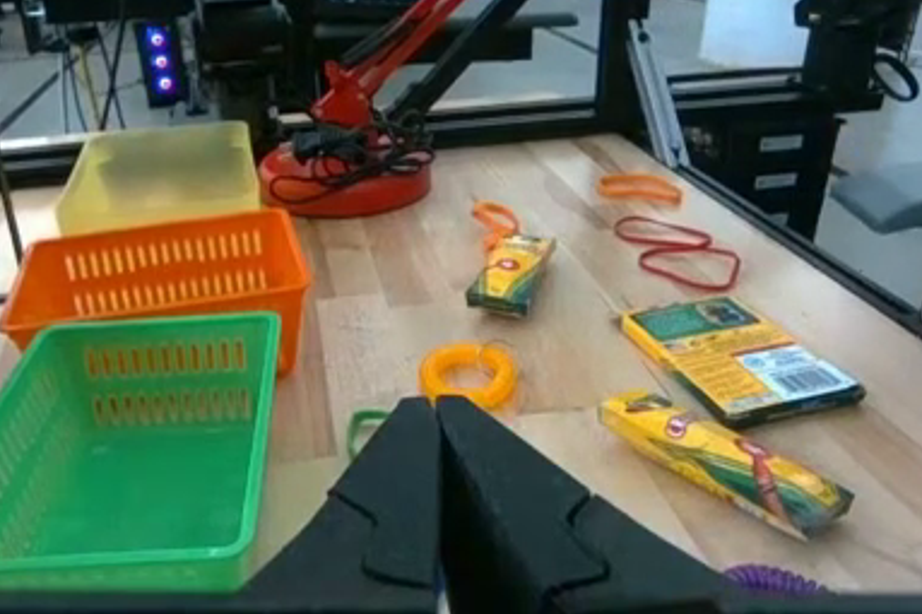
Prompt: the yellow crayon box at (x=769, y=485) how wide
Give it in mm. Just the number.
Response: 26

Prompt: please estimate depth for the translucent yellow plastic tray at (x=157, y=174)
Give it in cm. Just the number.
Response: 66

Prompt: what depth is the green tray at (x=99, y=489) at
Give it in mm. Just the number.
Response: 346

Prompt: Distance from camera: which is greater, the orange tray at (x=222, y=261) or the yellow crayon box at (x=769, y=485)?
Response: orange tray

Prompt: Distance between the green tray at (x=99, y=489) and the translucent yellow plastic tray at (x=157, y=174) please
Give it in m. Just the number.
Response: 0.37

